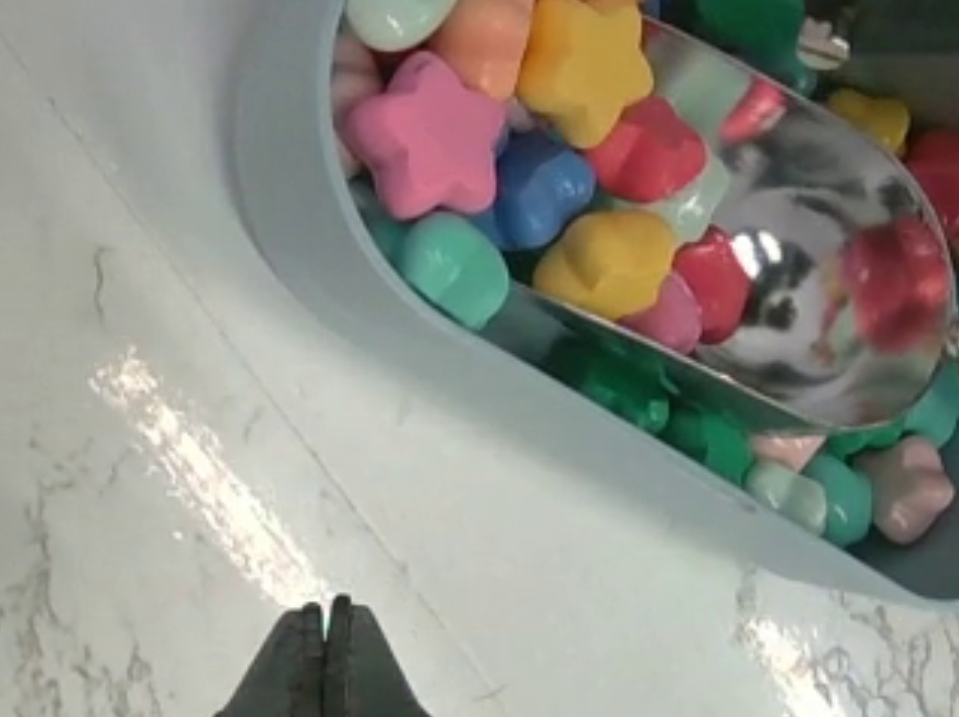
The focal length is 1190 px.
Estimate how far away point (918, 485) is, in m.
0.251
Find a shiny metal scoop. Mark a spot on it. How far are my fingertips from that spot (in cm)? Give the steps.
Where the fingertips would meet: at (325, 637), depth ≈ 14.9 cm
Shiny metal scoop: at (848, 331), depth ≈ 22.4 cm
Ahead = object depth − fingertip depth = 22.4 − 14.9 = 7.5 cm
Right of the fingertips ≈ 9.8 cm
Down from the fingertips ≈ -4.8 cm
Distance = √(ahead² + right² + down²) = √(7.5² + 9.8² + (-4.8)²) = 13.2 cm
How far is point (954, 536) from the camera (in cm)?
24.9
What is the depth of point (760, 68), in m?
0.222
